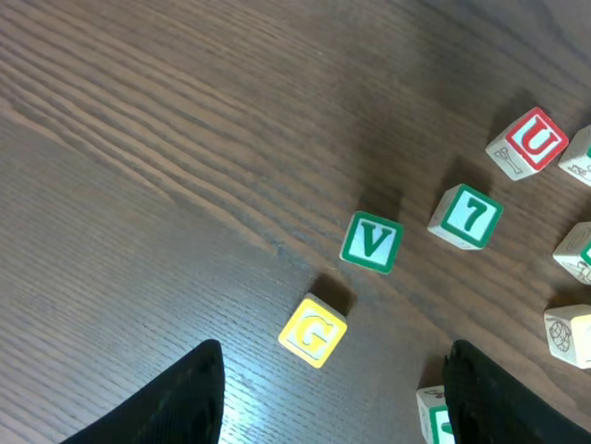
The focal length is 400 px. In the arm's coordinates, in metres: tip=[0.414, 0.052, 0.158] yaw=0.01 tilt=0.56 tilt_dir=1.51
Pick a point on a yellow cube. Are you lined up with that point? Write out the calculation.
Yellow cube: at (317, 327)
Where the gripper would land: (318, 305)
Error right in the image ≈ -0.001 m
Error up in the image ≈ -0.013 m
Image right, in the arm's axes = (cos(yaw), sin(yaw)) = (cos(0.01), sin(0.01)) = (1.000, 0.010)
Image up, in the arm's axes = (-sin(yaw), cos(yaw)) = (-0.010, 1.000)
Move = error right × image right + error up × image up = -0.001 × (1.000, 0.010) + (-0.013) × (-0.010, 1.000) = (-0.001, -0.013) m
Goal = tip + move = (0.414, 0.052) + (-0.001, -0.013) = (0.413, 0.039) m
Distance to move = √((-0.001)² + (-0.013)²) = 0.013 m
Lined up (within 0.02 m)? 0.013 < 0.02, so yes
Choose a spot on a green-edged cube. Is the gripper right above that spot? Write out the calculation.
Green-edged cube: at (373, 234)
Where the gripper would land: (318, 305)
Error right in the image ≈ 0.031 m
Error up in the image ≈ 0.040 m
Image right, in the arm's axes = (cos(yaw), sin(yaw)) = (cos(0.01), sin(0.01)) = (1.000, 0.010)
Image up, in the arm's axes = (-sin(yaw), cos(yaw)) = (-0.010, 1.000)
Move = error right × image right + error up × image up = 0.031 × (1.000, 0.010) + 0.040 × (-0.010, 1.000) = (0.031, 0.040) m
Goal = tip + move = (0.414, 0.052) + (0.031, 0.040) = (0.445, 0.092) m
Distance to move = √(0.031² + 0.040²) = 0.051 m
Lined up (within 0.02 m)? 0.051 ≥ 0.02, so no
